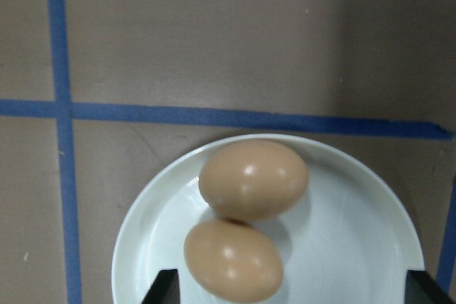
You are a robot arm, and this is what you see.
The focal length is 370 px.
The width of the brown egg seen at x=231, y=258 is 3.9 cm.
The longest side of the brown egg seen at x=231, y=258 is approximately 5.7 cm.
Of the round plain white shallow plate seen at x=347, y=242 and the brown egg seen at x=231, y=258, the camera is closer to the brown egg.
